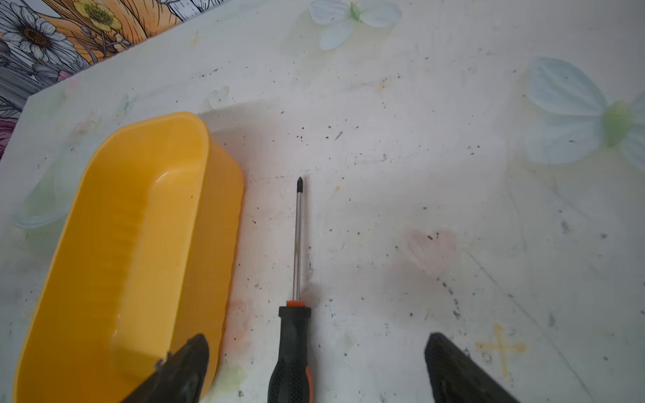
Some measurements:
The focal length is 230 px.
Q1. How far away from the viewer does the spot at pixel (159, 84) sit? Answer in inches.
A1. 14.2 in

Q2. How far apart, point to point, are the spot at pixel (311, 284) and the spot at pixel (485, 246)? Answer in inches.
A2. 5.0 in

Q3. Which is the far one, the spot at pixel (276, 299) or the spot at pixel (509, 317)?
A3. the spot at pixel (276, 299)

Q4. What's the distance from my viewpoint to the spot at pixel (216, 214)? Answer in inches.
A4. 7.4 in

